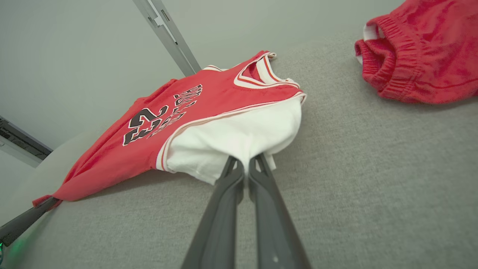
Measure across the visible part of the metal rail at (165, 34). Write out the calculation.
Actual size ≈ 7.7 cm
Opposite edges: (159, 39), (177, 27)
Size in the image = √((177 - 159)² + (39 - 27)²) = 22 px
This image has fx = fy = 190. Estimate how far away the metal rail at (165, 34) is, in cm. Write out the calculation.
Distance = focal length × actual size / size in the image = 190 × 7.7 / 22 = 66.5 cm
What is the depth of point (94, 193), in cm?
26.2
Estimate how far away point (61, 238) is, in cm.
23.2
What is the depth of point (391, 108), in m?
0.17
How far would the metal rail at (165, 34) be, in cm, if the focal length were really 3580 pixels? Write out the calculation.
Distance = focal length × actual size / size in the image = 3580 × 7.7 / 22 = 1253.0 cm
